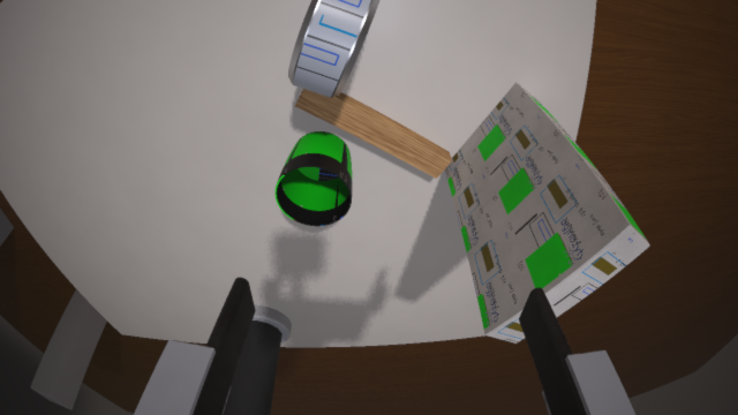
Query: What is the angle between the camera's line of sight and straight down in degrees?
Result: about 41 deg
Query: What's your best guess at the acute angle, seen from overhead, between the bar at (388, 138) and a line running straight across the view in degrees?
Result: about 31 deg
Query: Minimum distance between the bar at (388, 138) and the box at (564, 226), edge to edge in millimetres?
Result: about 6 millimetres
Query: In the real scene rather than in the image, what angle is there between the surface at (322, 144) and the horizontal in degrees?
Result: about 86 deg
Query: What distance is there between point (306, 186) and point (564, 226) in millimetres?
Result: about 226 millimetres
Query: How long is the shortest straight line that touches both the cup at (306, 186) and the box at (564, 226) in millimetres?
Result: about 84 millimetres
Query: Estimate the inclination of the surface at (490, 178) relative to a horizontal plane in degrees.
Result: about 90 deg
